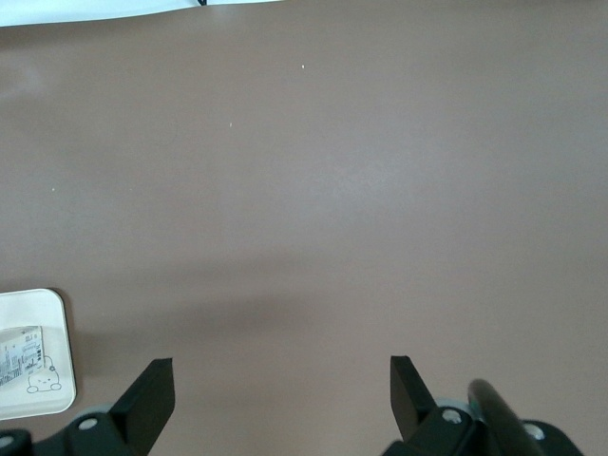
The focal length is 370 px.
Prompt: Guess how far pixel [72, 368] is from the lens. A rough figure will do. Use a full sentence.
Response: The camera is separated from pixel [72, 368] by 64 cm.

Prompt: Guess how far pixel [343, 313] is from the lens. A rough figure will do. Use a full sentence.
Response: The camera is separated from pixel [343, 313] by 64 cm.

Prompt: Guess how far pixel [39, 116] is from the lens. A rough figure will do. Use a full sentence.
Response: The camera is separated from pixel [39, 116] by 62 cm.

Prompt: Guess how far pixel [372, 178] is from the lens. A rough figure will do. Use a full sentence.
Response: The camera is separated from pixel [372, 178] by 63 cm.

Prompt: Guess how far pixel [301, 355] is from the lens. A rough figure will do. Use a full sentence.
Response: The camera is separated from pixel [301, 355] by 64 cm.

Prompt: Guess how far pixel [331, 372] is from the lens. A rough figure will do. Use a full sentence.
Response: The camera is separated from pixel [331, 372] by 64 cm.

